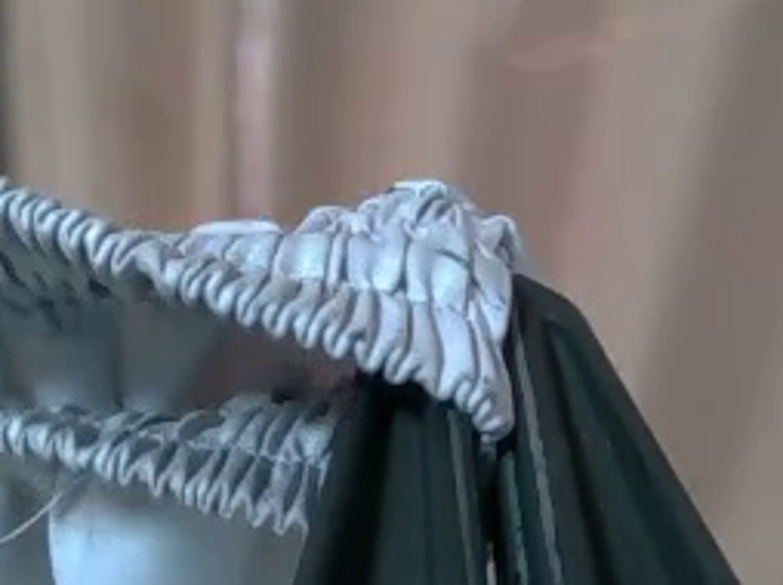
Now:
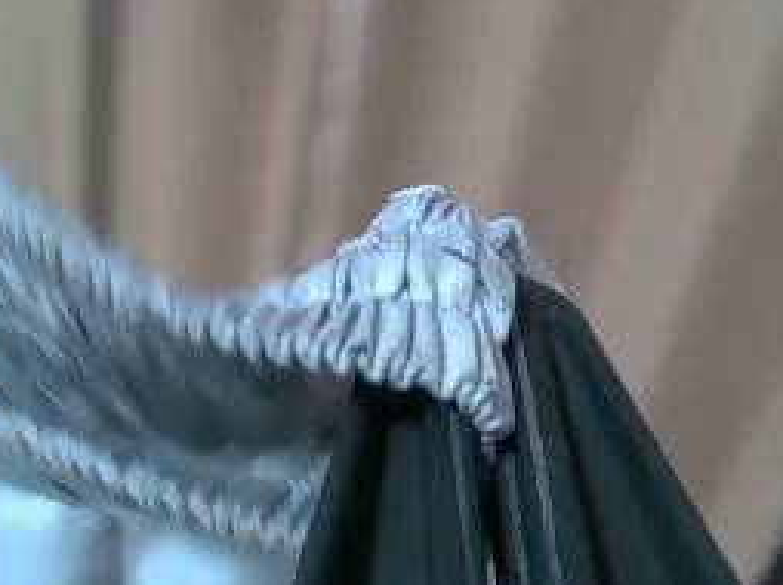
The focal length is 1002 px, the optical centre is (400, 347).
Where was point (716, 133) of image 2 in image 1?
[653, 214]
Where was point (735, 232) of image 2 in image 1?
[685, 313]
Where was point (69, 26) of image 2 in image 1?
out of view
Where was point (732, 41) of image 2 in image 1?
[656, 119]
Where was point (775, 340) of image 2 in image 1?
[741, 420]
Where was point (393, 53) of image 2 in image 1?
[307, 160]
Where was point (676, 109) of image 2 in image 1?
[608, 193]
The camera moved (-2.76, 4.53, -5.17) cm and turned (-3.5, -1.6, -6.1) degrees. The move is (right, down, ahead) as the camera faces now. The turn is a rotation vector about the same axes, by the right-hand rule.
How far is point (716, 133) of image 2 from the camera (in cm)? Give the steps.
In image 1: (653, 214)
Lens distortion: small
Corrected for the turn = (653, 214) rotated by (3.5, 1.6, 6.1) degrees = (702, 180)
Shift in y = 180 - 133 = 47 px
Pixels from centre = 180 - 347 = -167 px
Depth = (focal length × move down - pixels from centre × move ahead) / shift = (1002 × 4.53 - (-167) × (-5.17)) / 47 = (4539.06 - 863.39) / 47 = 3675.67 / 47 = 78.2 cm
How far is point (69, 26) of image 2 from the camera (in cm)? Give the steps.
In image 1: out of view, so can't triangulate
Depth by eye ≈ 104.6 cm
